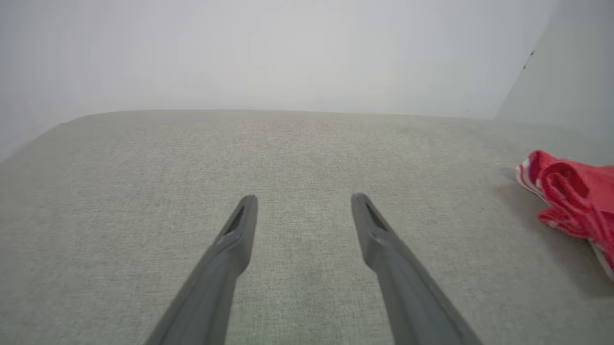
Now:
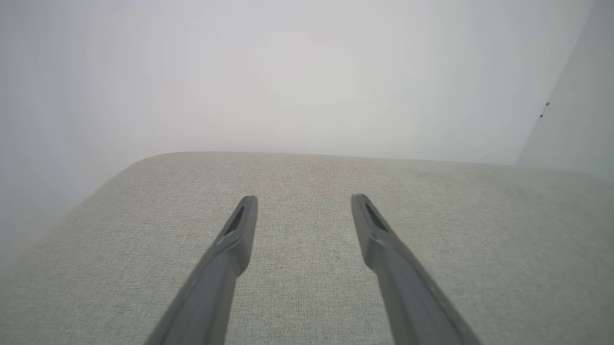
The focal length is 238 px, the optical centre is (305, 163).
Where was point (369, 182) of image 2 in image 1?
[341, 141]
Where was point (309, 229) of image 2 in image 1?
[262, 203]
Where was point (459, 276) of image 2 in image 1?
[450, 254]
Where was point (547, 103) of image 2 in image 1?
[530, 54]
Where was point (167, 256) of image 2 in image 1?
[61, 251]
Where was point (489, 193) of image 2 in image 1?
[477, 149]
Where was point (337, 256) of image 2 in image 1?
[298, 237]
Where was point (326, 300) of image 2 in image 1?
[279, 301]
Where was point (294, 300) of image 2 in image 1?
[235, 305]
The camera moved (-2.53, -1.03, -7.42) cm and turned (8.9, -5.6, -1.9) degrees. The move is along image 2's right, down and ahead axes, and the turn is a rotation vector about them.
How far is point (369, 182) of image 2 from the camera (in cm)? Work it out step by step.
In image 1: (341, 141)
Lens distortion: small
With the camera's turn undone = (341, 141) rotated by (-8.9, 5.6, 1.9) degrees = (365, 180)
Parallax in x = 365 - 369 = -4 px, too small to triangulate
Estimated depth: about 39.4 cm
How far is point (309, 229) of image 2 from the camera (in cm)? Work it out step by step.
In image 1: (262, 203)
Lens distortion: small
With the camera's turn undone = (262, 203) rotated by (-8.9, 5.6, 1.9) degrees = (283, 240)
Parallax in x = 283 - 309 = -26 px
Pixels from centre = 283 - 305 = -22 px
Depth = (focal length * move right - pixels from centre * move ahead) / parallax = (238 * (-2.53) - (-22) * (-7.42)) / (-26) = (-602.14 - 163.24) / (-26) = -765.38 / (-26) = 29.4 cm
